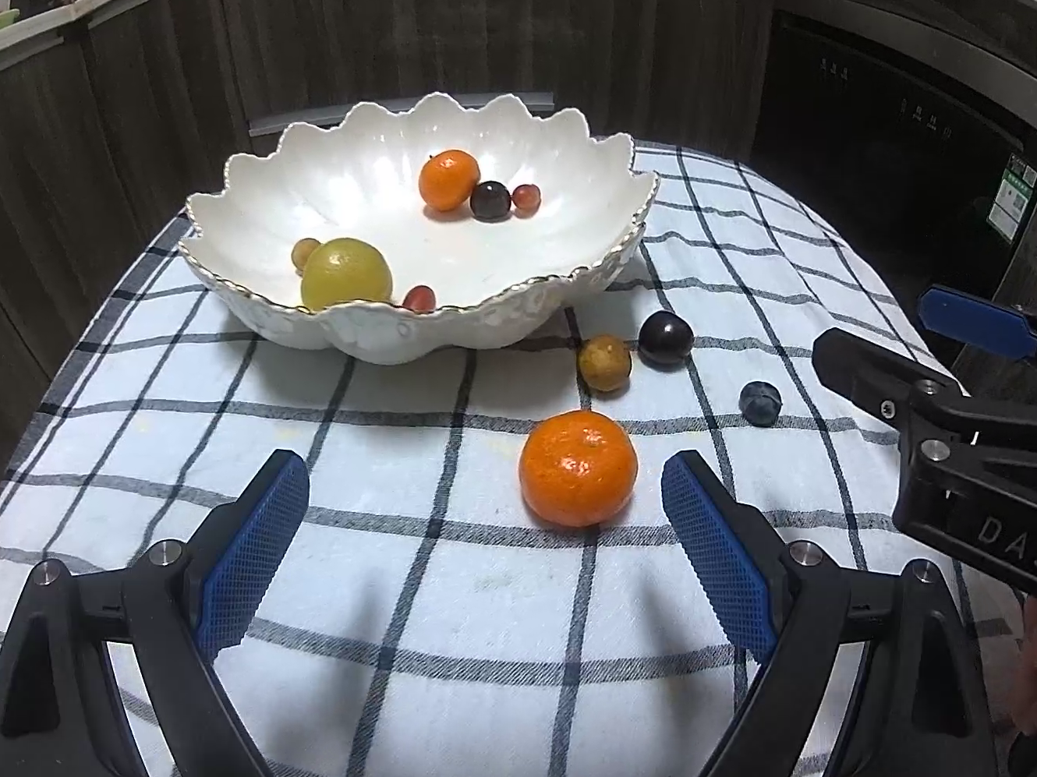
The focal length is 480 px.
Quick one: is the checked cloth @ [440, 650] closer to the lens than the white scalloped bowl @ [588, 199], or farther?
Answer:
Closer.
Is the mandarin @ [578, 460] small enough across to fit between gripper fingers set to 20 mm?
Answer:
No.
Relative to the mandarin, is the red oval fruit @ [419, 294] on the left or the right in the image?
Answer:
Left.
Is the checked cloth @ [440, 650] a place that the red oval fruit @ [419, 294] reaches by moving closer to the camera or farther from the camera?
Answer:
Closer.
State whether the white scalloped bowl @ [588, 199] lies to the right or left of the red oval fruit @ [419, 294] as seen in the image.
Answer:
Right.
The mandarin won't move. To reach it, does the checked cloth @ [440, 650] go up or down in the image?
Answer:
Up.
